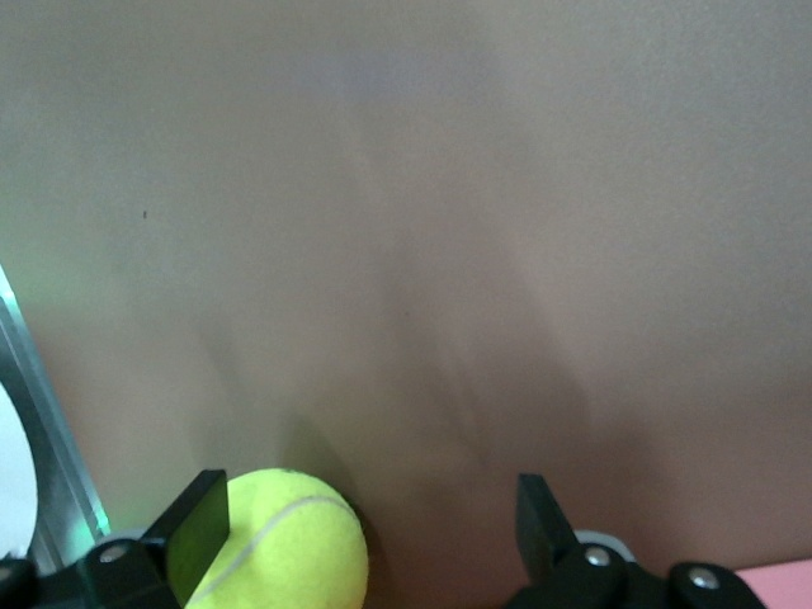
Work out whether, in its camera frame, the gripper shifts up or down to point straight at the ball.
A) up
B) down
B) down
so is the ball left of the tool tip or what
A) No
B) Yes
B) Yes
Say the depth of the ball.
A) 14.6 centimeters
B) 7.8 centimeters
A) 14.6 centimeters
